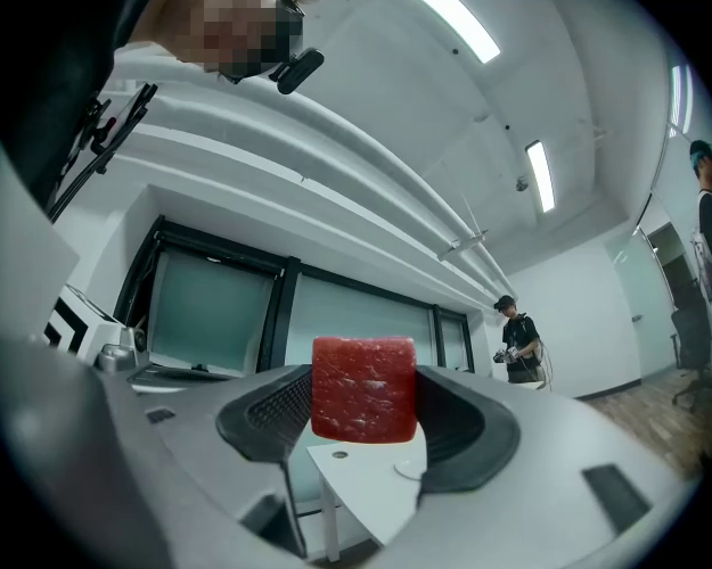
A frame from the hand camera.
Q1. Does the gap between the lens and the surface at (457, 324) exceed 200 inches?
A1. No.

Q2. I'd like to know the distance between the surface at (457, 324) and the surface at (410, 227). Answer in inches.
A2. Approximately 76.6 inches.

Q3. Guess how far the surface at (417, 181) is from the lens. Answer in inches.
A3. Approximately 31.5 inches.

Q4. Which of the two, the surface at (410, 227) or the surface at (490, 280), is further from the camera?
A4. The surface at (490, 280).

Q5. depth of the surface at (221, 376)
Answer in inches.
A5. Approximately 29.1 inches.

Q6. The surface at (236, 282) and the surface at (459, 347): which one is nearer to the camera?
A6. The surface at (236, 282).

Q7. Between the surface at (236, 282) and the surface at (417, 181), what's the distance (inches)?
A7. Approximately 47.2 inches.

